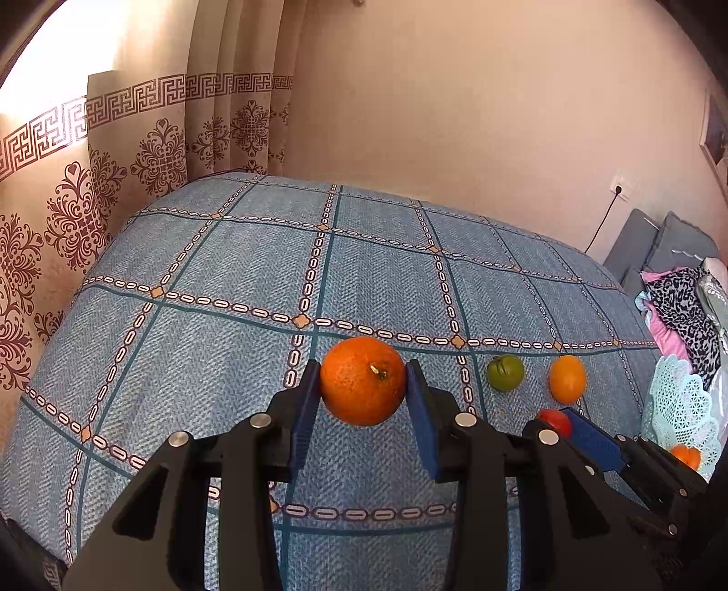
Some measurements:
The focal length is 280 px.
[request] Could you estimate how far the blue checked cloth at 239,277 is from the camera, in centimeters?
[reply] Around 21.7 centimeters.
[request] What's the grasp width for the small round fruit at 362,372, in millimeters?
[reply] Something like 35 millimeters.
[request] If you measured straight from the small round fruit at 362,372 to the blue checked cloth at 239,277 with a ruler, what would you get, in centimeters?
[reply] It comes to 15.8 centimeters.
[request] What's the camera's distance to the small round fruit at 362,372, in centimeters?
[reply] Looks like 10.5 centimeters.
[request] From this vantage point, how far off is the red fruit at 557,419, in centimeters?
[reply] It's about 11.9 centimeters away.
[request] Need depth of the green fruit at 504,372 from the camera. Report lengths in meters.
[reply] 0.181 meters, roughly.
